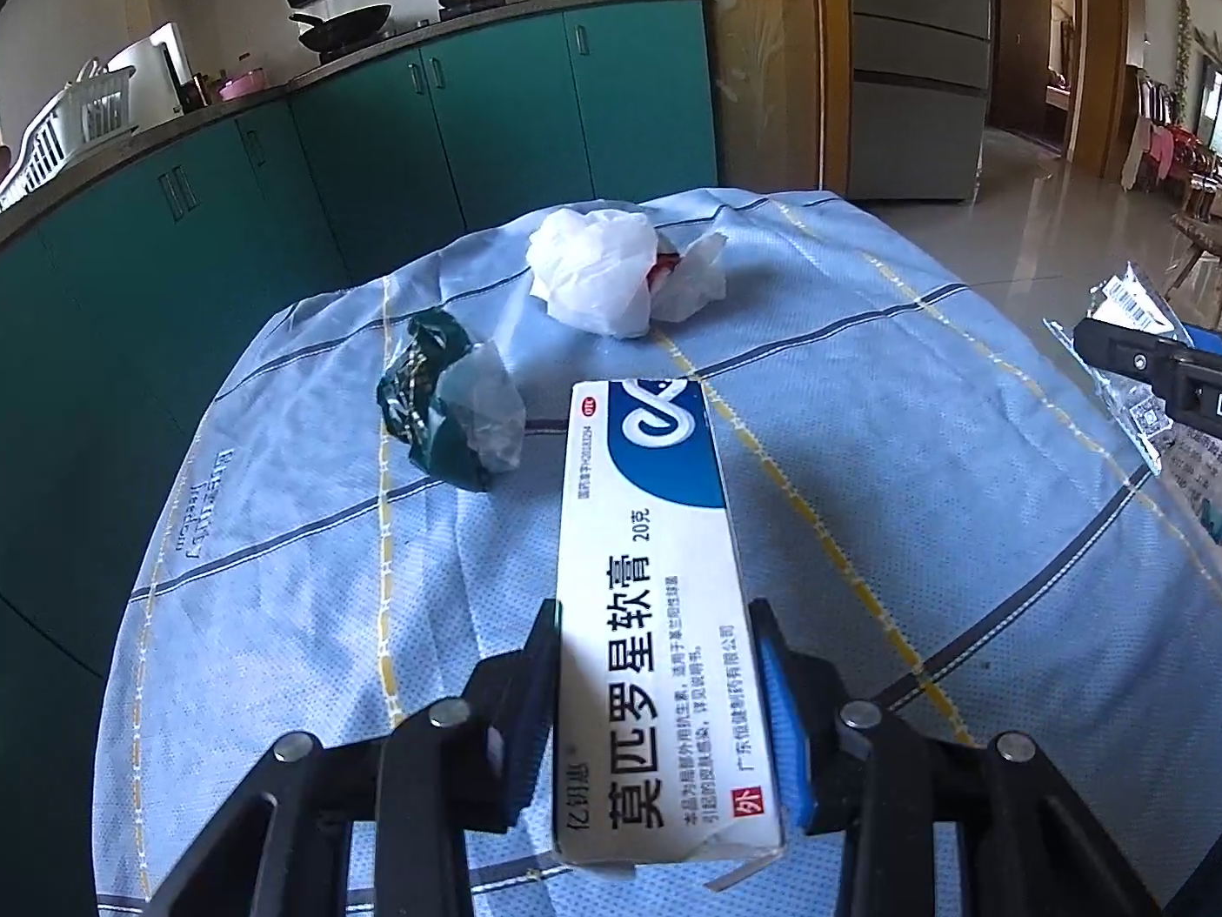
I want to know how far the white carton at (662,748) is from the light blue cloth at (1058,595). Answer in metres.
approximately 0.160 m

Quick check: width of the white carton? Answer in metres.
approximately 0.038 m

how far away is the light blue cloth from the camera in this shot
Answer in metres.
approximately 0.151 m

